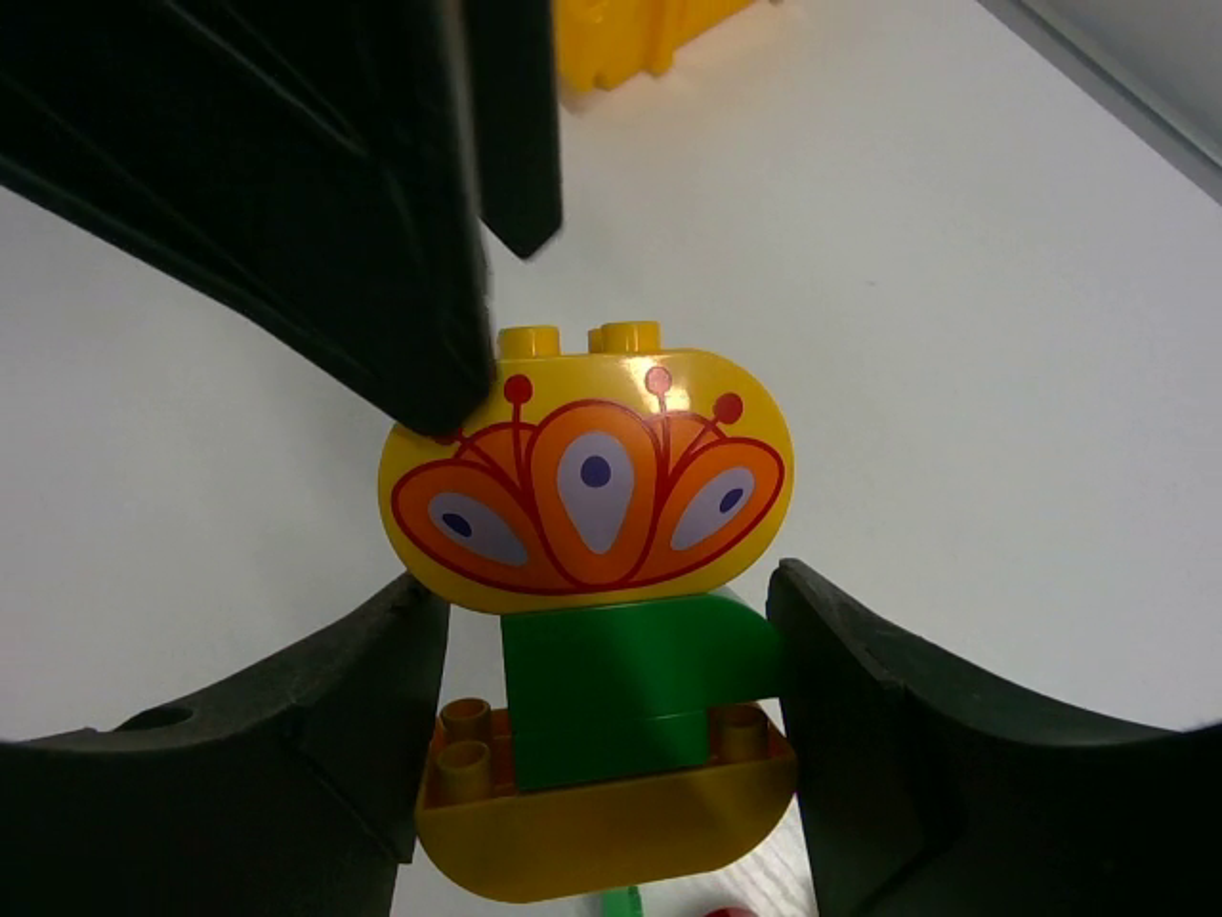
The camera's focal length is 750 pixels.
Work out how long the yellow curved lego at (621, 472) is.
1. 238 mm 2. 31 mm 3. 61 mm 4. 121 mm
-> 3
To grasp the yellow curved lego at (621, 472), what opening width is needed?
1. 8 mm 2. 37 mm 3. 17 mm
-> 2
